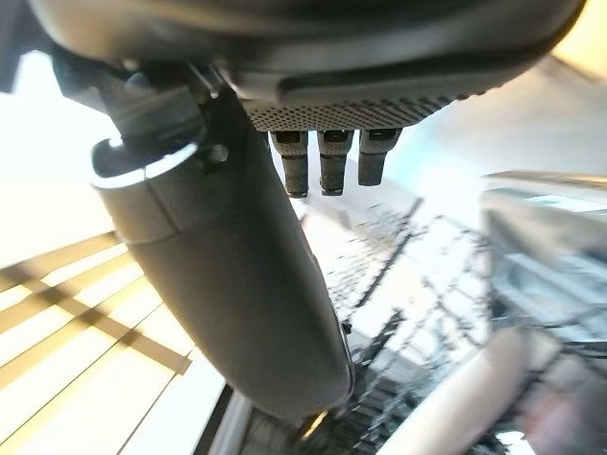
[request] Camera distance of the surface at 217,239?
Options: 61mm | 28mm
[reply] 61mm
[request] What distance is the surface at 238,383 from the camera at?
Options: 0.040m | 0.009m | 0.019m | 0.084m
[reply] 0.084m
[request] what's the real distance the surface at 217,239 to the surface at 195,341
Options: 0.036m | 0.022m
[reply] 0.036m
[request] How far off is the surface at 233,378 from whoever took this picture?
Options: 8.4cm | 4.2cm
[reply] 8.4cm
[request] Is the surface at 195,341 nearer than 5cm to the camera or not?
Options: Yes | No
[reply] No
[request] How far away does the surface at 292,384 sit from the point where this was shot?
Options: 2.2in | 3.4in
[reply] 3.4in
